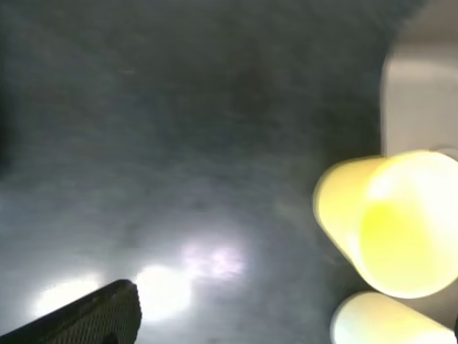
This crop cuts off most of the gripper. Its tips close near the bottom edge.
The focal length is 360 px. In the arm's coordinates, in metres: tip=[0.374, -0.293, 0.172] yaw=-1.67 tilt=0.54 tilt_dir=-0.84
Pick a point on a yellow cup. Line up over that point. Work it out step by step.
Yellow cup: pixel (394, 236)
Spot straight below the gripper: (208, 236)
Gap right in the picture ≈ 0.110 m
Gap up in the picture ≈ 0.003 m
Picture right, in the arm's axes = (cos(yaw), sin(yaw)) = (cos(-1.67), sin(-1.67)) = (-0.099, -0.995)
Picture up, in the arm's axes = (-sin(yaw), cos(yaw)) = (0.995, -0.099)
Move = gap right × picture right + gap up × picture up = 0.110 × (-0.099, -0.995) + 0.003 × (0.995, -0.099) = (-0.008, -0.110) m
New position = tip + move = (0.374, -0.293) + (-0.008, -0.110) = (0.366, -0.403) m
Distance to move = √((-0.008)² + (-0.110)²) = 0.110 m
Lined up to begin with (within 0.02 m)? 0.110 ≥ 0.02, so no
